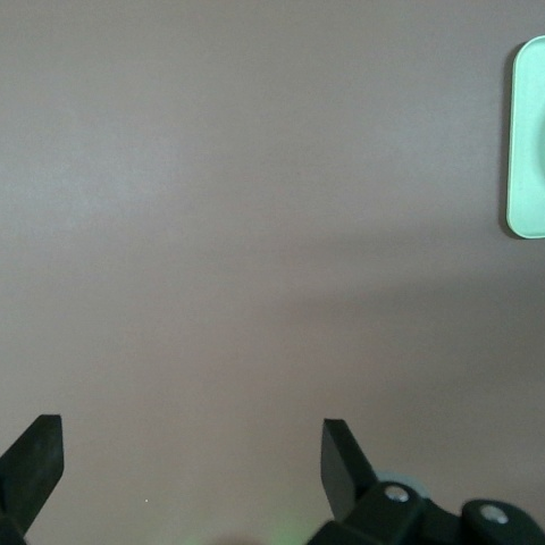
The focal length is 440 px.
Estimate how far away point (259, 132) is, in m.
0.61
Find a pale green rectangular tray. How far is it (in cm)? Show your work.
Position in the image: (543, 201)
Edges: (543, 36), (543, 236)
Apparent span = 236 − 36 = 200 px
Physical span ≈ 26.5 cm
Distance from the camera = focal length × physical span ÷ apparent span = 440 × 26.5 ÷ 200 = 58.3 cm
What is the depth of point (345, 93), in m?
0.60
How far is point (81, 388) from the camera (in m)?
0.68
